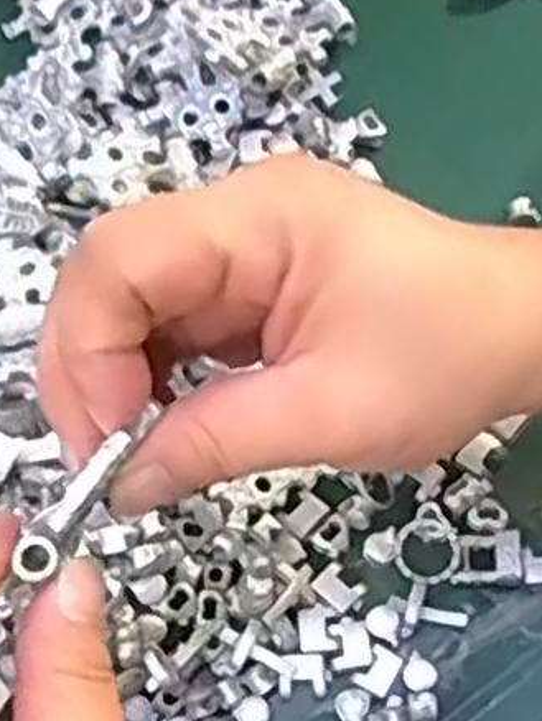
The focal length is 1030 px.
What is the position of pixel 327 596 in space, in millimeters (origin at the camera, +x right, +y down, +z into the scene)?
(18, 75, 318)

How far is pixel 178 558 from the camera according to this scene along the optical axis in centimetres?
32.6

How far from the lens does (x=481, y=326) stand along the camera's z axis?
222mm

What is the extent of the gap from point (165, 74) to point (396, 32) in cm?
9.3

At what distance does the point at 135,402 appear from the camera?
0.21 meters

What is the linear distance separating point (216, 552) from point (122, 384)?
129 millimetres

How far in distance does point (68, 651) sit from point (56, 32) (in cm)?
28.7

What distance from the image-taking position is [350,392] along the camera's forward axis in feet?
0.70

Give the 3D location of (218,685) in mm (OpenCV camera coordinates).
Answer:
(-16, 99, 305)

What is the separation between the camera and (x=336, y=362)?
8.39 inches

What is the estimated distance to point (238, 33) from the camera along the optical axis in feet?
1.31

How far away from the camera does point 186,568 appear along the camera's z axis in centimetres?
32.3

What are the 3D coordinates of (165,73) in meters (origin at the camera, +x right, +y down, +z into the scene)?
(-0.038, -0.103, 0.394)

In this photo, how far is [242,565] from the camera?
32.3 centimetres

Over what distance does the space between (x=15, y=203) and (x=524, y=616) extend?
0.22 m

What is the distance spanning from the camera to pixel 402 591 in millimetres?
320

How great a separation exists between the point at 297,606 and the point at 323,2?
9.30 inches
